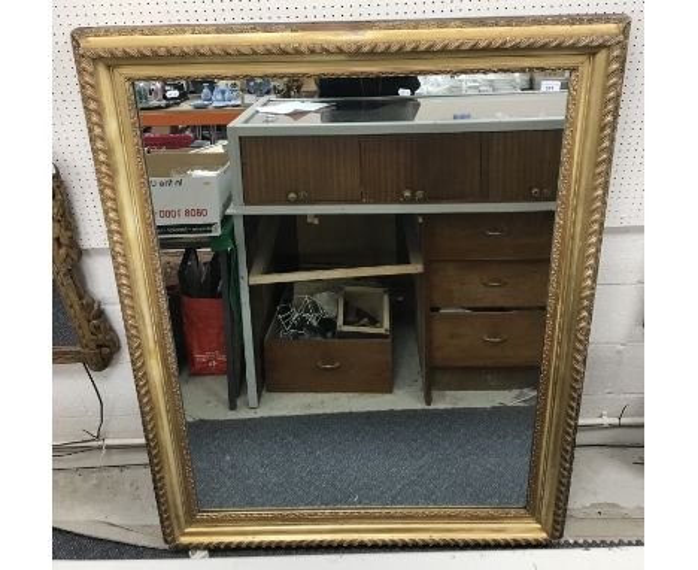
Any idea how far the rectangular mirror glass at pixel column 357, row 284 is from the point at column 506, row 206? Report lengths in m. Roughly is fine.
approximately 0.40 meters
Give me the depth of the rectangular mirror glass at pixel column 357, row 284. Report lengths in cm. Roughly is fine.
approximately 261 centimeters
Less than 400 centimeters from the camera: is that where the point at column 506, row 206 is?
yes
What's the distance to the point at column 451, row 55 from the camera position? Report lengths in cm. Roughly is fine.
approximately 236 centimeters
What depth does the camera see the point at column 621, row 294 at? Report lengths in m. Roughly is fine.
approximately 2.73 meters
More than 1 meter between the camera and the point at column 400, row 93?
yes
